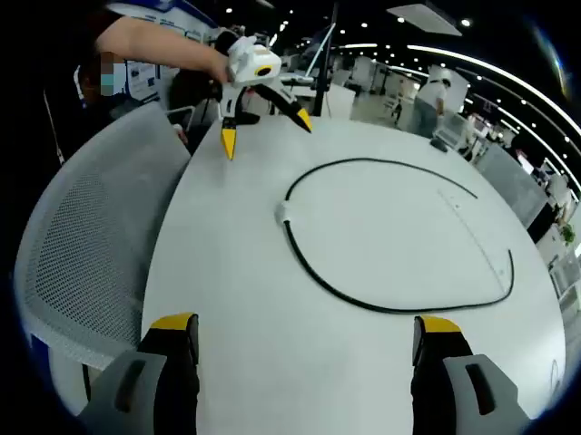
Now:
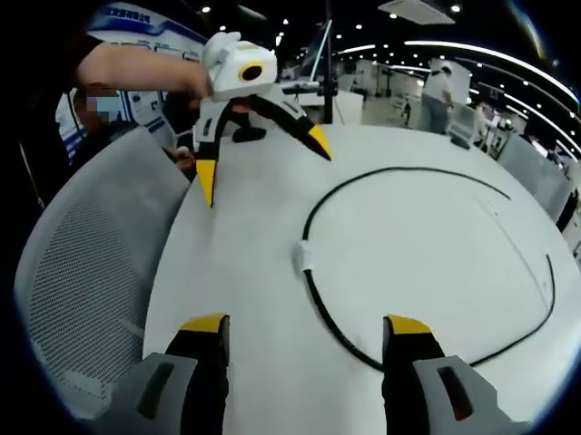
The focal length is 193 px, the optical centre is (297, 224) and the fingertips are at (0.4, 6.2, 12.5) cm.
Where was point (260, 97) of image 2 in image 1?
[265, 85]
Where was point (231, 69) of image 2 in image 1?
[250, 67]
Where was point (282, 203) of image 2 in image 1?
[270, 173]
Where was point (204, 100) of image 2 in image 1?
[224, 84]
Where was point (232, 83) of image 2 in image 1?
[249, 77]
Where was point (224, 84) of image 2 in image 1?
[244, 77]
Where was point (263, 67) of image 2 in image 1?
[272, 68]
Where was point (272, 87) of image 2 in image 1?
[274, 79]
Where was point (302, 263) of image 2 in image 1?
[283, 216]
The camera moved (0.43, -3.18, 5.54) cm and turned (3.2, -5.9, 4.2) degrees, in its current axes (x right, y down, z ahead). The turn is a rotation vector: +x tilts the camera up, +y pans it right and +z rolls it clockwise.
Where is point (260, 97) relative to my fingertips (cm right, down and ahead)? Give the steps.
Same point in image 1: (265, 85)
Lens distortion: too large to triangulate
Estimated depth ~ 20.3 cm
Right of the camera ~ -4.6 cm
Down from the camera ~ -16.2 cm
From the fingertips = (right, down, depth) - fingertips = (-4.6, -16.2, 20.3) - (0.4, 6.2, 12.5) = (-5.0, -22.4, 7.8) cm
If I closed now, would that point be between the fingertips? no
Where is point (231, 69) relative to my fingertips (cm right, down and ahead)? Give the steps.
Same point in image 1: (250, 67)
Lens distortion: too large to triangulate
Estimated depth ~ 13.7 cm
Right of the camera ~ -6.7 cm
Down from the camera ~ -15.6 cm
From the fingertips = (right, down, depth) - fingertips = (-6.7, -15.6, 13.7) - (0.4, 6.2, 12.5) = (-7.1, -21.8, 1.2) cm
If I closed now, would that point be between the fingertips? no
